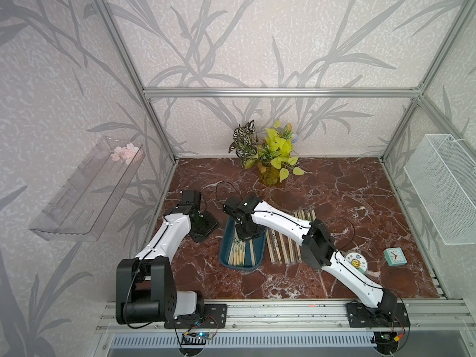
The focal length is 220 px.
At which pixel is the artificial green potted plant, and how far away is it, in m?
(272, 156), 0.929 m
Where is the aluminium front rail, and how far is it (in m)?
(325, 316), 0.761 m
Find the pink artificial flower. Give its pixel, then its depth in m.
(130, 154), 0.770 m
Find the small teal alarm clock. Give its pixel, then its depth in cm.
(395, 256), 86.1 cm
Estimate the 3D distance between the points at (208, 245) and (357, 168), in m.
0.84
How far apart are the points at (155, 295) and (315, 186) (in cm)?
83.4
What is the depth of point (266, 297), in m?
0.79
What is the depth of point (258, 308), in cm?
77.3
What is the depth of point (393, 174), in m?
1.21
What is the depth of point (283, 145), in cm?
91.1
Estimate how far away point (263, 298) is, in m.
0.79
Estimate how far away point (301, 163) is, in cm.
121.2
